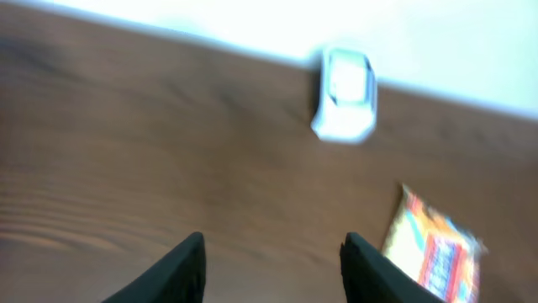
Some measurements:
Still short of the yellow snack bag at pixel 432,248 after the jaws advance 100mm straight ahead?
Yes

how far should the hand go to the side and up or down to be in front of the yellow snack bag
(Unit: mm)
Right 236mm and down 228mm

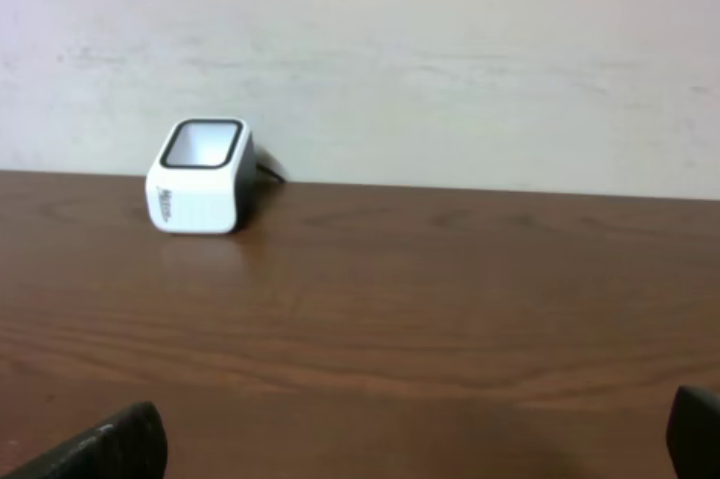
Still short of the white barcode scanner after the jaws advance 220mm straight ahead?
Yes

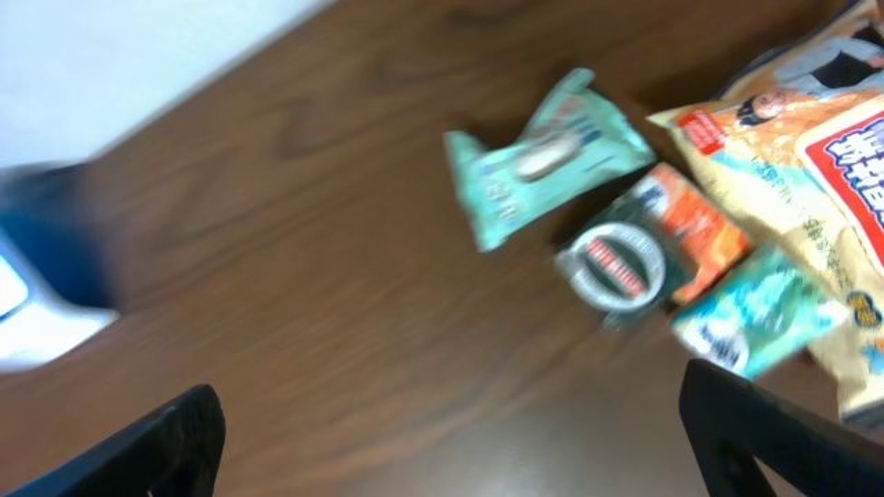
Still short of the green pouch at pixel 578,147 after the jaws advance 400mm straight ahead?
No

